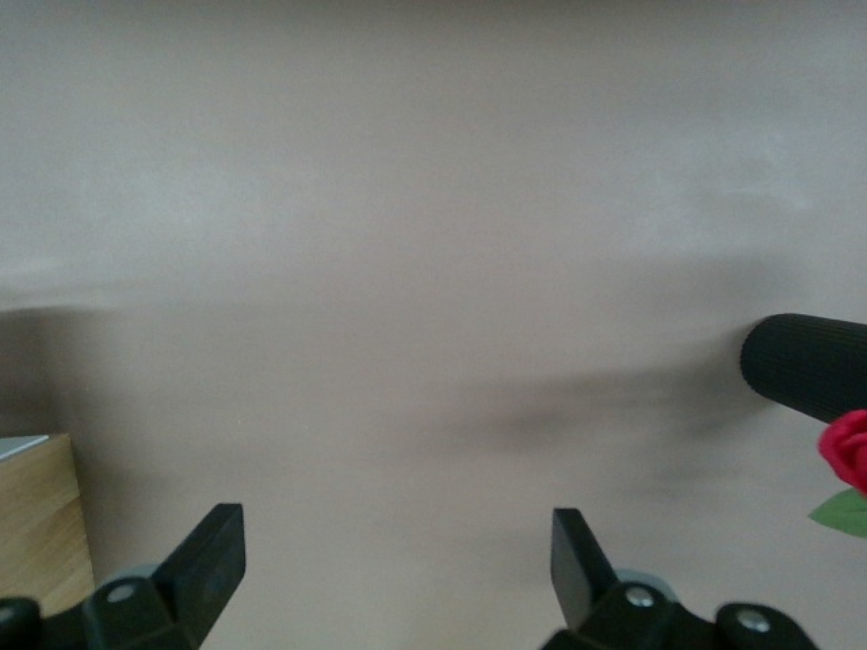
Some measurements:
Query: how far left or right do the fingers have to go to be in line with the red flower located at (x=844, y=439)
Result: 24.4 centimeters to the right
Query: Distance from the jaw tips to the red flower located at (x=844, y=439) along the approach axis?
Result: About 12.8 centimeters
